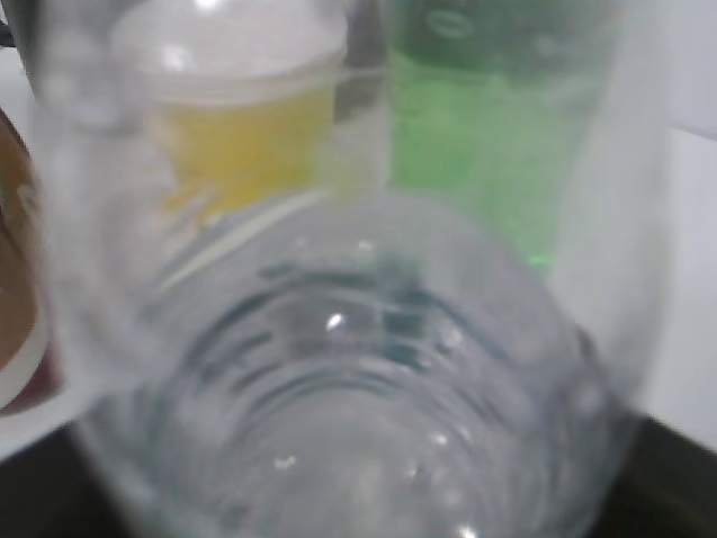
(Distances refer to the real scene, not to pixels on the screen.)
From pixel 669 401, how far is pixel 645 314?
3.6 cm

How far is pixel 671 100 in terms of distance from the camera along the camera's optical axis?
29.0 cm

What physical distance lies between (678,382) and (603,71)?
0.633 feet

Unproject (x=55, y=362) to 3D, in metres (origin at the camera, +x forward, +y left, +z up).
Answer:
(0.167, 0.090, -0.028)

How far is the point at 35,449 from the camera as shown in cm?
7.6

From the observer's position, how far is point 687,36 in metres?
0.269

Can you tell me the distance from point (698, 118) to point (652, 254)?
116 millimetres

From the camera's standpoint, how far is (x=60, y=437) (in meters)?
0.079

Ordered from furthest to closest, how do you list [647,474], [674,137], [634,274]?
[674,137], [634,274], [647,474]

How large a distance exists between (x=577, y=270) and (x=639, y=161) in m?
0.088

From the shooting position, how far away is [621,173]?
259 millimetres

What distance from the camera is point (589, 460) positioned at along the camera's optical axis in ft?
0.253

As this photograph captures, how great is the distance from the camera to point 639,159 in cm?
26.7

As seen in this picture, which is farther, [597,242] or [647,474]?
[597,242]

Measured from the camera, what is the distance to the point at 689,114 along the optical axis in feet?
0.945

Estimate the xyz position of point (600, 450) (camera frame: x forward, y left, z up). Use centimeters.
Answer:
(7.5, -3.2, -2.4)

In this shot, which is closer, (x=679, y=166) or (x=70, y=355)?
(x=70, y=355)

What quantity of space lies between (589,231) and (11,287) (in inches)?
8.11

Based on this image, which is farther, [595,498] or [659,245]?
[659,245]

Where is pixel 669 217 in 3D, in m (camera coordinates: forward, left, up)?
(0.234, -0.131, 0.022)

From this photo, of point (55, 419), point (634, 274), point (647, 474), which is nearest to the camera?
point (647, 474)

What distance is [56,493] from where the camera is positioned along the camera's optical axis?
0.065m

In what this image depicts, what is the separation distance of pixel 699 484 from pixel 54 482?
0.075 meters
